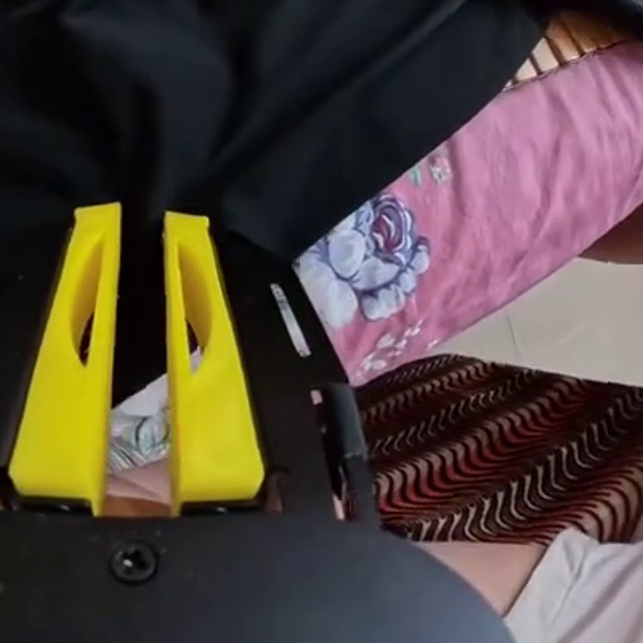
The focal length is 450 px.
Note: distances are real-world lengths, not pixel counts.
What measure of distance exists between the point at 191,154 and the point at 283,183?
41mm

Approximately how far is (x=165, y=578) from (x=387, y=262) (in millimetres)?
191

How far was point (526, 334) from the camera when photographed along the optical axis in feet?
3.24

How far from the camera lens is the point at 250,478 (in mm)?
70

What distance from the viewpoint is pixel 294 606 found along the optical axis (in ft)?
0.17

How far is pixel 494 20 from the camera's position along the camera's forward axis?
225mm

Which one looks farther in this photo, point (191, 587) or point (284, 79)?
point (284, 79)

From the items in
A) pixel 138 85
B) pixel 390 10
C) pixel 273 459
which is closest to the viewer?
pixel 273 459

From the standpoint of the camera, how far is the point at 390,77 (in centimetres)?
20.7

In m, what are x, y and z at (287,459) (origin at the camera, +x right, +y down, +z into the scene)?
(-0.004, 0.022, 0.074)

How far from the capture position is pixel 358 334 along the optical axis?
229 mm

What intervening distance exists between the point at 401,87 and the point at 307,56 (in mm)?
52

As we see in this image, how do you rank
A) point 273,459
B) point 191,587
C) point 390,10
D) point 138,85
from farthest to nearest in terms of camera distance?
point 390,10 → point 138,85 → point 273,459 → point 191,587

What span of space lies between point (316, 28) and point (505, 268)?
168 mm

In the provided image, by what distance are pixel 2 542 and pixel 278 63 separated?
0.663 ft

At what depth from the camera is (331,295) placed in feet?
0.71

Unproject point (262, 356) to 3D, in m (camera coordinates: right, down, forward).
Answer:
(-0.011, 0.007, 0.087)

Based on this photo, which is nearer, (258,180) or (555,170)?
(258,180)

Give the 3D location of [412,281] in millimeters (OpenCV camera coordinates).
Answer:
(47, -19, 234)

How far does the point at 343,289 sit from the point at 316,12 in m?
0.14

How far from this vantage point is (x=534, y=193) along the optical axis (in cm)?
25.2

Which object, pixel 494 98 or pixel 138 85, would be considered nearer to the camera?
pixel 138 85

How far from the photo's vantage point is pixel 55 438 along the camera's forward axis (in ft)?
0.21
